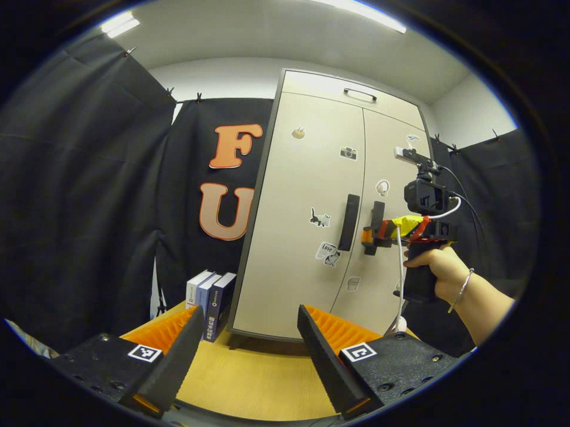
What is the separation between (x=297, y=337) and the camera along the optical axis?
46.0 cm

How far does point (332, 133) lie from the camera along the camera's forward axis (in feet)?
1.56

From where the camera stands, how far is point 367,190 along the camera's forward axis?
0.47 m

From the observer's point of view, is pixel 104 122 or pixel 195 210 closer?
pixel 104 122

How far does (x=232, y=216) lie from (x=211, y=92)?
3.304 ft

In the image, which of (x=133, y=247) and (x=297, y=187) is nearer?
(x=297, y=187)

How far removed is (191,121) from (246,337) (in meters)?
1.33

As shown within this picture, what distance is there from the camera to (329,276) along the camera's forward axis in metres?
0.47

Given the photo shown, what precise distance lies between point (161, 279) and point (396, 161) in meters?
1.33

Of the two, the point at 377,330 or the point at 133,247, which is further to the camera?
the point at 133,247

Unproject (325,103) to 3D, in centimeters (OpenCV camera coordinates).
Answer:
(14.0, -37.7, 48.2)

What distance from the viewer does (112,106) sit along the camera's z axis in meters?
0.40

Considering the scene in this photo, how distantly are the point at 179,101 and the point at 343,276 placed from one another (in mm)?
1468

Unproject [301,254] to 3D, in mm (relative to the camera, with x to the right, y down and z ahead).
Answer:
(43, 114, 465)

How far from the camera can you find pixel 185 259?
0.99 meters

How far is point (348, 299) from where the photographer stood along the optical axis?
1.511 ft

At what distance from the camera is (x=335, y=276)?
1.526ft

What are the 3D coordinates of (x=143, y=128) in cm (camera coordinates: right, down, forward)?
(-67.1, -49.2, 65.9)

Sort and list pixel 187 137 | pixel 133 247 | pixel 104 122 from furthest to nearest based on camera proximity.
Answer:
pixel 187 137 > pixel 133 247 > pixel 104 122

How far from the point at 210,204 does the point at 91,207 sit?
23.99 inches

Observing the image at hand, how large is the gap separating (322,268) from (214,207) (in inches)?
27.78

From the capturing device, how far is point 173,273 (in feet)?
3.15

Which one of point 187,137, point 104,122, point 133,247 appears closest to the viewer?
point 104,122
